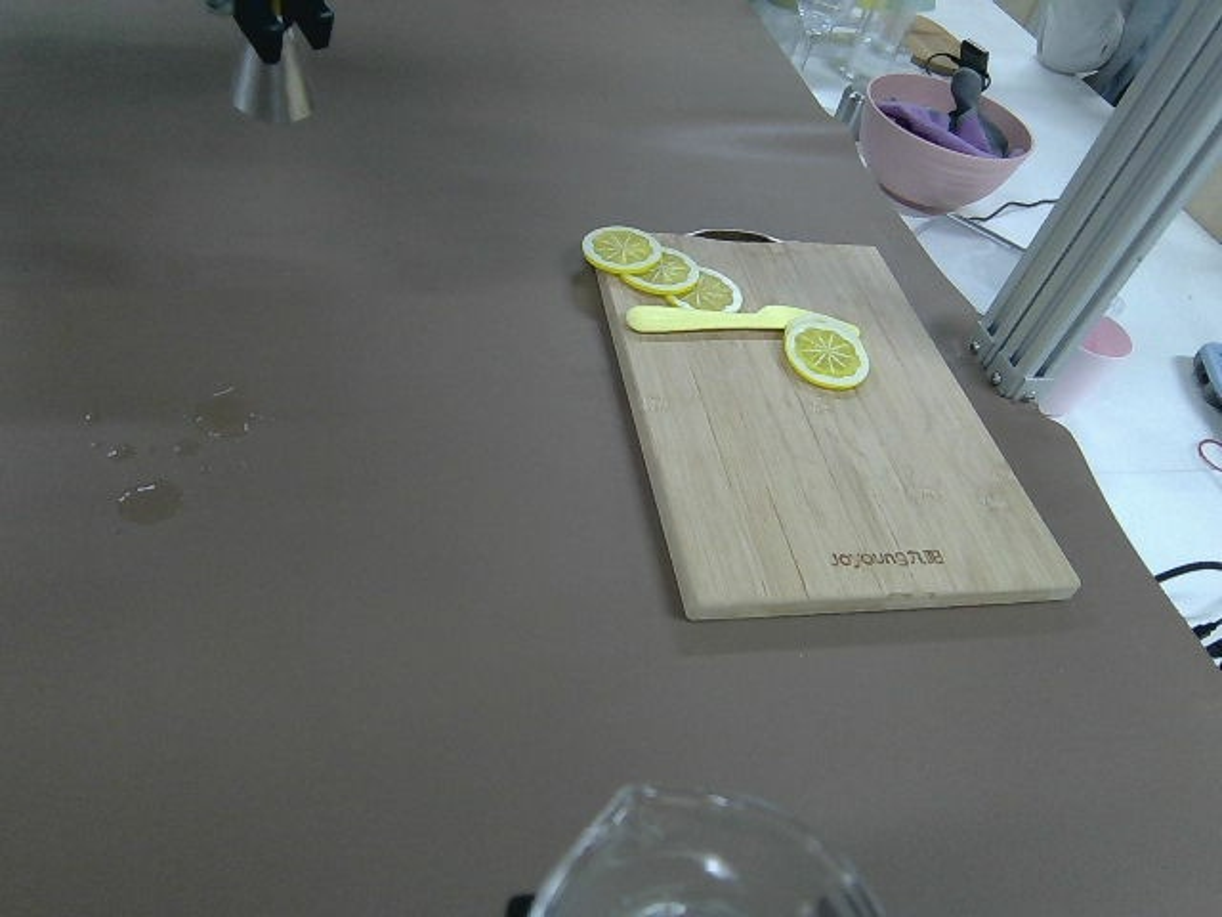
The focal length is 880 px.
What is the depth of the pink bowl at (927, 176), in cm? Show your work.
Actual size ≈ 17.1 cm
Edge pixels: (863, 115), (1007, 177)
Apparent size = √((1007 - 863)² + (177 - 115)²) = 157 px
Distance from the camera = focal length · actual size / apparent size = 880 · 17.1 / 157 = 95.8 cm
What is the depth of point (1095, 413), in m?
0.83
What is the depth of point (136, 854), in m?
0.34
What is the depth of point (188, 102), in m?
0.70
